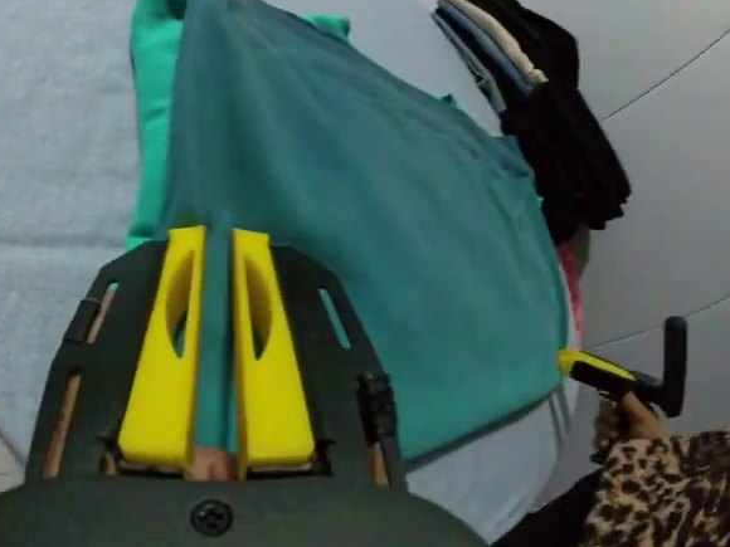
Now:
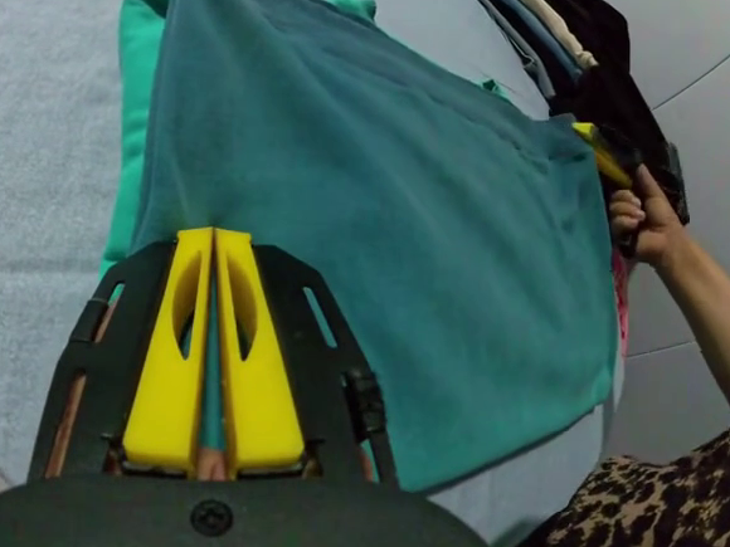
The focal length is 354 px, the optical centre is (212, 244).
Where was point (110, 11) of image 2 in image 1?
[116, 11]
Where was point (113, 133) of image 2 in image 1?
[129, 123]
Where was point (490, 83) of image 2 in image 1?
[448, 98]
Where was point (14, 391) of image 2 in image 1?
[40, 368]
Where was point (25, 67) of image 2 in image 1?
[39, 55]
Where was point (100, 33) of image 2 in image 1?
[109, 30]
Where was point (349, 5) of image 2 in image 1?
[326, 23]
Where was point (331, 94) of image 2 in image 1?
[315, 100]
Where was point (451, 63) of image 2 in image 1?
[412, 78]
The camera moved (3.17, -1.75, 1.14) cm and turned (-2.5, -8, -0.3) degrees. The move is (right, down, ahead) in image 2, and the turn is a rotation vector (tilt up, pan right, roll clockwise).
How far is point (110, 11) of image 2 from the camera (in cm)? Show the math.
Same point in image 1: (116, 11)
Lens distortion: too large to triangulate
Depth by eye ≈ 20.1 cm
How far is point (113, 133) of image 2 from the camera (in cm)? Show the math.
Same point in image 1: (129, 123)
Lens distortion: small
Without the rotation = (129, 123) rotated by (2.5, 8, 0.3) degrees = (180, 108)
Disparity in x = 180 - 113 = 67 px
Pixels from centre = 180 - 212 = -32 px
Depth = (focal length * move right - pixels from centre * move ahead) / disparity = (354 * 3.17 - (-32) * 1.14) / 67 = (1122.18 - (-36.48)) / 67 = 1158.66 / 67 = 17.3 cm
